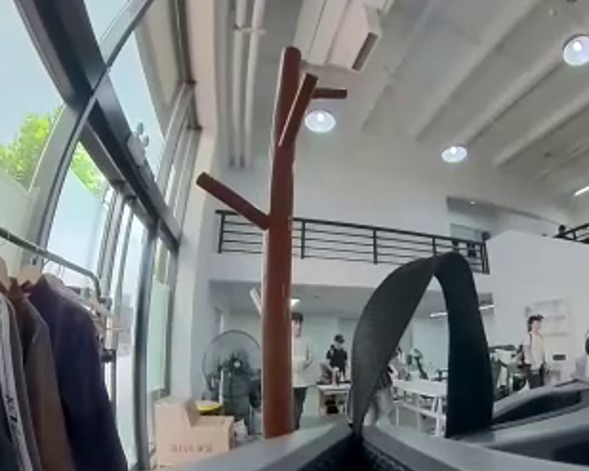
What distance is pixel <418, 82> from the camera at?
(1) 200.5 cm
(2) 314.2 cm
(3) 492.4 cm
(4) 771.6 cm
(3) 492.4 cm
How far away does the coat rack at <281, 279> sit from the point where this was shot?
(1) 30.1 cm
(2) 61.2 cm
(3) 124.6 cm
(1) 30.1 cm
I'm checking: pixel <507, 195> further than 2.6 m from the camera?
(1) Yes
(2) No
(1) Yes
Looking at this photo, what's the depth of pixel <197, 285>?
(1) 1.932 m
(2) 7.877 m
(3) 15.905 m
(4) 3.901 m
(4) 3.901 m
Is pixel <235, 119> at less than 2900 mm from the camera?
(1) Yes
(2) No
(2) No
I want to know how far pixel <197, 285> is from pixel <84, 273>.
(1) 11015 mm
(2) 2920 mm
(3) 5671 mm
(2) 2920 mm
